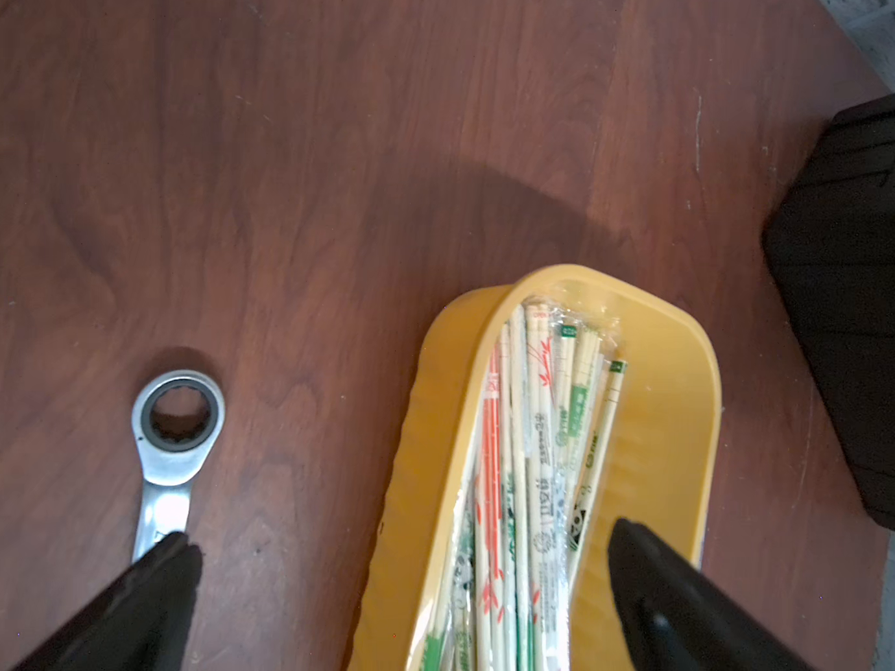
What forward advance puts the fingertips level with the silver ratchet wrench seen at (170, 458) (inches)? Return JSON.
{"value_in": 2.1}
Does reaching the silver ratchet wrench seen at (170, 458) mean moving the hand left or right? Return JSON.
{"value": "left"}
